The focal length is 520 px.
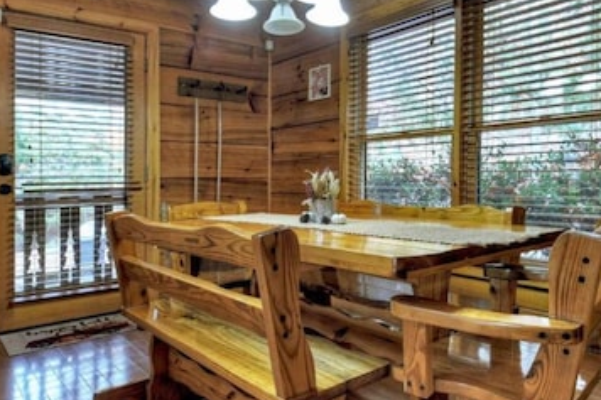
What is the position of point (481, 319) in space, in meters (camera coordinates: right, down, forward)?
(0.41, 0.27, 1.13)

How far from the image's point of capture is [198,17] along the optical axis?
4.09 meters

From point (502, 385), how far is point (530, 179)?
5.14 ft

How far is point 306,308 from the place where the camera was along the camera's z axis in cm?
218

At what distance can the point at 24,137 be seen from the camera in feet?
11.5

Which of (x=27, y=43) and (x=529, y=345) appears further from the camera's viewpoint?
(x=27, y=43)

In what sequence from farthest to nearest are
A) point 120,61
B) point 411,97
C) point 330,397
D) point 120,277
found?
point 120,61
point 411,97
point 120,277
point 330,397

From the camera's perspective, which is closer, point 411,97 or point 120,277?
point 120,277

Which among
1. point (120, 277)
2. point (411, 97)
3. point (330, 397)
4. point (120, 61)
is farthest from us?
point (120, 61)

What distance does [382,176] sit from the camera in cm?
347

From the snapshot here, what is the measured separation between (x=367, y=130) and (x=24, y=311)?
2.50 meters

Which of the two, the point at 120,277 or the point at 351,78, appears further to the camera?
the point at 351,78

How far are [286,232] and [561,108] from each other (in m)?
1.82

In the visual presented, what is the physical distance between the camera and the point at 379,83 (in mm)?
3461

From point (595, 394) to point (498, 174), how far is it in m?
1.15

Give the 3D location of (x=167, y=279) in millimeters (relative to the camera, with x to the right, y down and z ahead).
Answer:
(-432, 263, 1796)

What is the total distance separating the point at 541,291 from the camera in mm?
2475

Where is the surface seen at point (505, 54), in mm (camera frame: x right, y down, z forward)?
(1094, -772, 2629)

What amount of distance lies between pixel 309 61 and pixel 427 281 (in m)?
2.71

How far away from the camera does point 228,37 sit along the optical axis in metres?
4.24

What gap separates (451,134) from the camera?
292 cm

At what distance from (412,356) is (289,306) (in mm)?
342

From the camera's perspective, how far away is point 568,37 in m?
2.35
